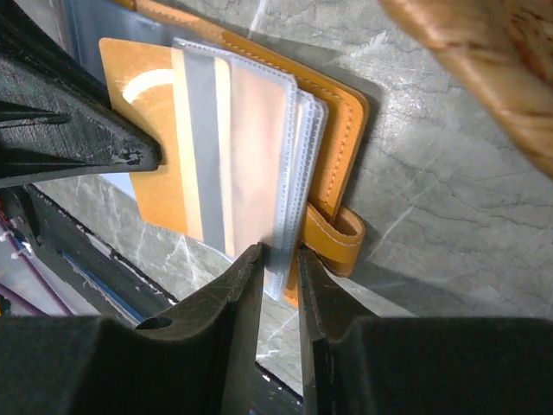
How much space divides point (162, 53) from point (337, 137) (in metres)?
0.070

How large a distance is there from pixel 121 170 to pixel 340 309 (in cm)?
11.5

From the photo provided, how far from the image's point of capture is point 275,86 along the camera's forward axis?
11.3 cm

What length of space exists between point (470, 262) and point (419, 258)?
0.62 inches

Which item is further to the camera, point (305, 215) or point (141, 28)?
point (141, 28)

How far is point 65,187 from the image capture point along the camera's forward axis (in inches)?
11.88

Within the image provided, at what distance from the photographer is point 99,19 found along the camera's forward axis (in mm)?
165

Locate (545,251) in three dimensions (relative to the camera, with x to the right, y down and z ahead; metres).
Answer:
(0.071, 0.011, 0.095)

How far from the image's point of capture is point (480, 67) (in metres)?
0.032

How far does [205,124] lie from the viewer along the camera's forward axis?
0.138 m

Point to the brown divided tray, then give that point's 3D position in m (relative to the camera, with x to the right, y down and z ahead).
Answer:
(543, 104), at (0.023, -0.009, 0.031)

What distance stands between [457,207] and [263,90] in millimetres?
68

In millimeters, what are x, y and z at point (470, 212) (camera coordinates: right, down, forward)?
(55, 1, 103)

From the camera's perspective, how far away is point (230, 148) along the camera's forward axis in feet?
0.442

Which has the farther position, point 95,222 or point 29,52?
point 95,222

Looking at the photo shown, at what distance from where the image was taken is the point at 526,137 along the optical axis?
0.106 ft

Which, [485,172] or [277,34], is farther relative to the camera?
[277,34]

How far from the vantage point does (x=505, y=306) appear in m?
0.109
